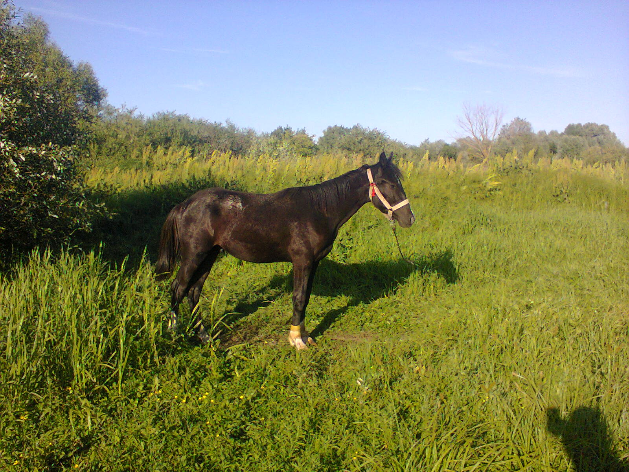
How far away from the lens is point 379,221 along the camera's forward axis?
8.95m

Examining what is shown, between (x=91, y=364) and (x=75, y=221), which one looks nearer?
(x=91, y=364)

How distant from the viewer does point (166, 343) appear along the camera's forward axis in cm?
396

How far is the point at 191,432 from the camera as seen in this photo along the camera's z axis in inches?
118

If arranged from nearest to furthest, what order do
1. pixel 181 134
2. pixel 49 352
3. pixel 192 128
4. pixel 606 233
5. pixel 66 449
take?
pixel 66 449 < pixel 49 352 < pixel 606 233 < pixel 181 134 < pixel 192 128

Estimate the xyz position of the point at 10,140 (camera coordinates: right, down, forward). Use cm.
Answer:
(-360, -113, 491)

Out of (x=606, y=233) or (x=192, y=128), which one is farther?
(x=192, y=128)

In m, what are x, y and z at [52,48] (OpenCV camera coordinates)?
(-11.21, -8.00, 17.73)

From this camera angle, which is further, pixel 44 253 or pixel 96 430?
pixel 44 253

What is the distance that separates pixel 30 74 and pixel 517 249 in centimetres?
786

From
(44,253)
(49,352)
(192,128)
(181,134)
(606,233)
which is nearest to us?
(49,352)

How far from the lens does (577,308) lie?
4.68m

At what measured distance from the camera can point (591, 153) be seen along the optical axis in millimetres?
26891

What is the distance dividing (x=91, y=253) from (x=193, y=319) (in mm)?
1368

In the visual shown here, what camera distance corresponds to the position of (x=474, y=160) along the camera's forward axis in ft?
82.0

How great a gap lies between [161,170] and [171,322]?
8252 mm

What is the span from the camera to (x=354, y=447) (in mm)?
2896

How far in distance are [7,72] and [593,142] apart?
143 ft

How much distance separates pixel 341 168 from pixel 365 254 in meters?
4.60

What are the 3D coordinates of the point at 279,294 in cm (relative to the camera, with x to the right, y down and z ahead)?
(-55, 92, 650)

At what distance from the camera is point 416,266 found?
677 cm

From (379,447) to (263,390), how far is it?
3.63 feet

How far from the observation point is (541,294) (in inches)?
216
